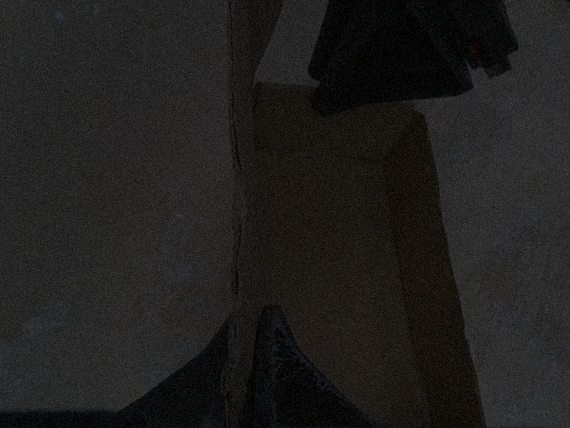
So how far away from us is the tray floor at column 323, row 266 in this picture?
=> About 30.5 cm.
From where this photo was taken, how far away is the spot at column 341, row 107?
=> About 27.7 cm.
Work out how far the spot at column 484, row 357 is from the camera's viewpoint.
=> About 31.7 cm.
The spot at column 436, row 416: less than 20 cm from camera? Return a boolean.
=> False
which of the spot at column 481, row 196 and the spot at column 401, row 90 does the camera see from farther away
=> The spot at column 481, row 196.
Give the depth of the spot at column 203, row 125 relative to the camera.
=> About 32.6 cm.
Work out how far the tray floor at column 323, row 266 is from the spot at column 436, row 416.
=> About 9.8 cm.
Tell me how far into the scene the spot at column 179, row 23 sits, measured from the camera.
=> About 34.5 cm.
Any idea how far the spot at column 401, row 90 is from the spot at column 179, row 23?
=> About 16.0 cm.
